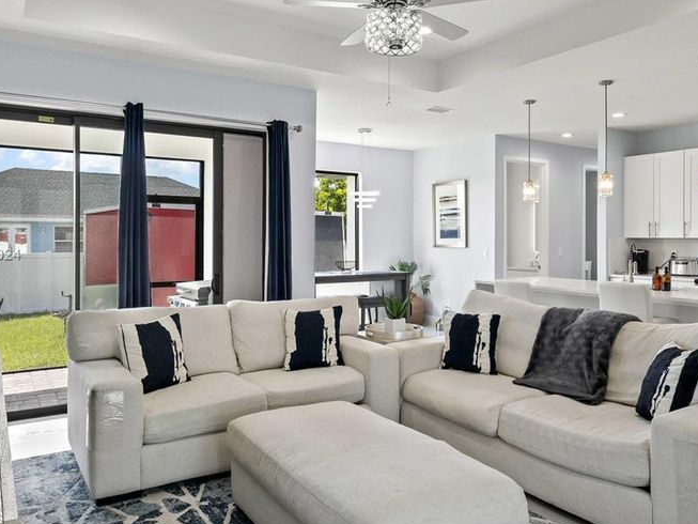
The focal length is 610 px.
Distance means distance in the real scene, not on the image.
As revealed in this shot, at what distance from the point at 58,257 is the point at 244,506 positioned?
8.81 feet

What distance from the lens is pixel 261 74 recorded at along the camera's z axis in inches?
191

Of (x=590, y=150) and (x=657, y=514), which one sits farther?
(x=590, y=150)

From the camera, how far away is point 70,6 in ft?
12.4

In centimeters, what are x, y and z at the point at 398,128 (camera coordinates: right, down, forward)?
(58, -156, 710)

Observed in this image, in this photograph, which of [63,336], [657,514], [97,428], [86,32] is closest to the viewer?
[657,514]

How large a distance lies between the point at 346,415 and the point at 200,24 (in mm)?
2917

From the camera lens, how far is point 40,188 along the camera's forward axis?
445cm

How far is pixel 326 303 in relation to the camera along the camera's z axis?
14.1 feet

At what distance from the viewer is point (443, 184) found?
8312mm

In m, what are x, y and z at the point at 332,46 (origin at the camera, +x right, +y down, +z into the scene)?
(-0.12, -1.70, 4.76)

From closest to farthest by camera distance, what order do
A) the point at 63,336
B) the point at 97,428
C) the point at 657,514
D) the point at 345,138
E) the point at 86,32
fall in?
1. the point at 657,514
2. the point at 97,428
3. the point at 86,32
4. the point at 63,336
5. the point at 345,138

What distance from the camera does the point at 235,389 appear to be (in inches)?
133

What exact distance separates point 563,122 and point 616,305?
329 cm

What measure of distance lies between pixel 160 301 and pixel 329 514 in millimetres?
3343

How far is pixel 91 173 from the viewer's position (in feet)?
15.1

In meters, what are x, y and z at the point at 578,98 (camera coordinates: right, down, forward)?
(2.15, -1.53, 5.60)

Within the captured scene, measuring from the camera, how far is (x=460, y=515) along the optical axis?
6.29 ft

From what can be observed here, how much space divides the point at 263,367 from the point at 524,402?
1.69 meters

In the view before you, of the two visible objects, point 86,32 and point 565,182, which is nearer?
point 86,32

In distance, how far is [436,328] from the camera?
26.6 feet

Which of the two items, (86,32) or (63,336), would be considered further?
(63,336)

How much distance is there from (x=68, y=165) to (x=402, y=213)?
5.18 m
